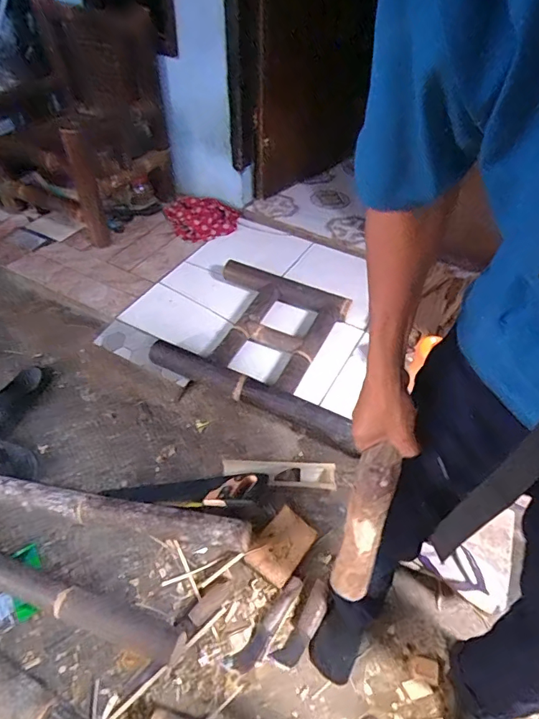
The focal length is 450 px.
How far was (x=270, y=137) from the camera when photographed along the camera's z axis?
1.995 m

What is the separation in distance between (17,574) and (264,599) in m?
0.565

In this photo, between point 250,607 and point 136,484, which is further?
point 136,484

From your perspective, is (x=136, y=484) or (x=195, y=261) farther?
(x=195, y=261)

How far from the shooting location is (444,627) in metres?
1.022

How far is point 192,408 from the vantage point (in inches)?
53.45

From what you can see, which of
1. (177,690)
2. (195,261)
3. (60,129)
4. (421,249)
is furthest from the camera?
(195,261)

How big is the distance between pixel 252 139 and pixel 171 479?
146.9 cm

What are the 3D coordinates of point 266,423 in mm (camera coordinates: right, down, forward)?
(-10, 193, 1359)

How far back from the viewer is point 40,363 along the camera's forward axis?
1.391m

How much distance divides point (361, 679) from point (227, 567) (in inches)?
14.29

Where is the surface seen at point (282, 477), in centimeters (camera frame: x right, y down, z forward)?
(3.6, 31.1, 119.8)

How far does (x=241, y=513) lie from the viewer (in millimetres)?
1087

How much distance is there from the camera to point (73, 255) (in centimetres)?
168.1

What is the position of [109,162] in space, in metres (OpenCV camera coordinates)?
(-0.586, -0.724, 1.643)

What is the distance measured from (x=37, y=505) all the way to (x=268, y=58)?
1839 millimetres

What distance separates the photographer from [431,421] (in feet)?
1.906

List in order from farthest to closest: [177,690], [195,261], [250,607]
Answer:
[195,261] > [250,607] > [177,690]

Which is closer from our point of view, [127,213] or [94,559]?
[94,559]

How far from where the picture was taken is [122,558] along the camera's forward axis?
1097 millimetres

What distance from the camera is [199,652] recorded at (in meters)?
0.976

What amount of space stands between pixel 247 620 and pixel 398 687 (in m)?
0.341

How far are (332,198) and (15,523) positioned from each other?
1.672 metres
